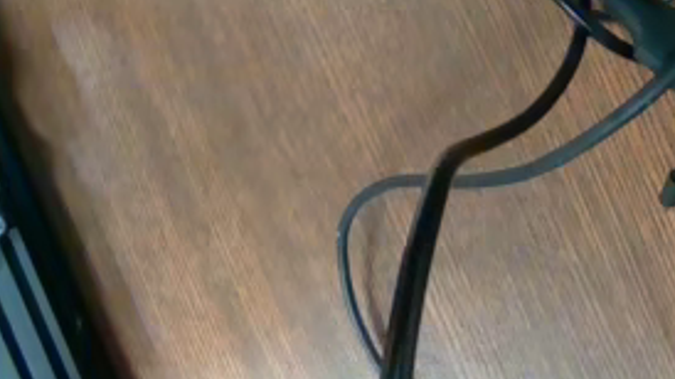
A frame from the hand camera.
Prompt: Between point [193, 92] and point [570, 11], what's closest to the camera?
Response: Point [570, 11]

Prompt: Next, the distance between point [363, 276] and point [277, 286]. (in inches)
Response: ~1.5 inches

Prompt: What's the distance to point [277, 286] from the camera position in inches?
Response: ~13.0 inches

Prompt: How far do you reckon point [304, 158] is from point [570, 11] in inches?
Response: ~4.6 inches

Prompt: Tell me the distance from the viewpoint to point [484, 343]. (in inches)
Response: ~11.7 inches

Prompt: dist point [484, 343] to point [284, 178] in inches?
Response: ~3.9 inches

